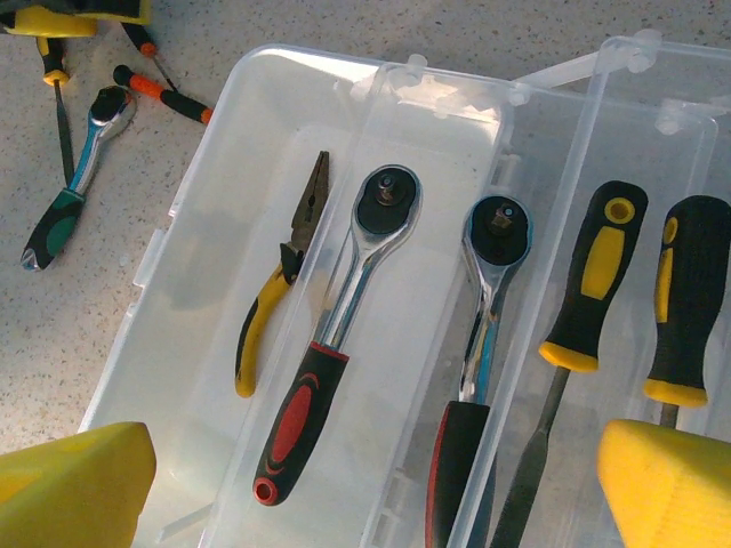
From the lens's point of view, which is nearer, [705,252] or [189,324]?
[705,252]

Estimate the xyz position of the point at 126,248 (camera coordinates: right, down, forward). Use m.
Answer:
(-0.175, -0.022, 0.324)

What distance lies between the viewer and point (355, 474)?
253mm

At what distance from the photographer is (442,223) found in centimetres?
27.3

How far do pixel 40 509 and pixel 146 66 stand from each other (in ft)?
1.24

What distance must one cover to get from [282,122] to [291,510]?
0.24 meters

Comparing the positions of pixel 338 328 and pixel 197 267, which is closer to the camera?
pixel 338 328

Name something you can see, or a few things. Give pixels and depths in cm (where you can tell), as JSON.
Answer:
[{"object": "open clear case", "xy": [171, 297]}, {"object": "green-handled ratchet", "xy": [69, 194], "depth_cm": 32.9}]

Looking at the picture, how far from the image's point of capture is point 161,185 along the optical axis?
328 millimetres

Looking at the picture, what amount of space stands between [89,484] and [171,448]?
0.754 feet

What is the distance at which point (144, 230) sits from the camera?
1.061ft

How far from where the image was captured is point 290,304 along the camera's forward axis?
280 millimetres

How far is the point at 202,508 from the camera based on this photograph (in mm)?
267

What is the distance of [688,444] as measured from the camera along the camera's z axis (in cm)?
7.7

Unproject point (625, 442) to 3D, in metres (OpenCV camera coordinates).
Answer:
(0.049, 0.031, 0.084)

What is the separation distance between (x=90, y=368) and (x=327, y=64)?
25.6 cm

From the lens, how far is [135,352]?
0.23 meters

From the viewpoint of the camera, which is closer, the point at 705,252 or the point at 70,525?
the point at 70,525
